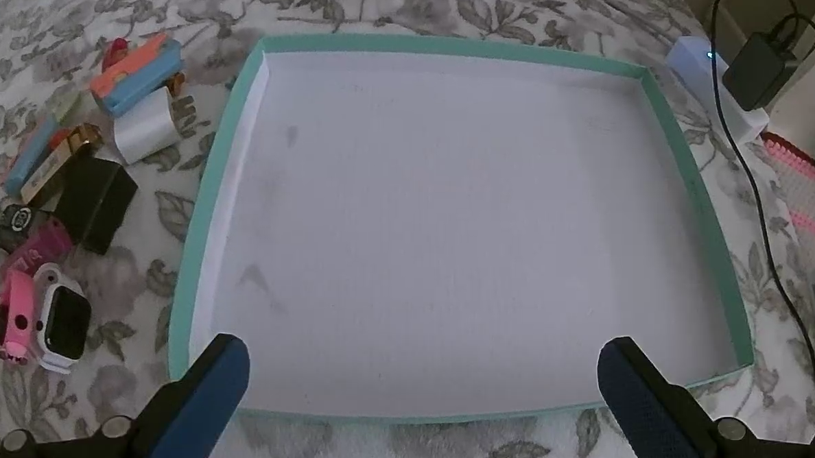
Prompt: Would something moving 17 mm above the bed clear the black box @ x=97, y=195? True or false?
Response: False

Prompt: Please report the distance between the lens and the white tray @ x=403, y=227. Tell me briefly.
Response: The depth is 225 mm.

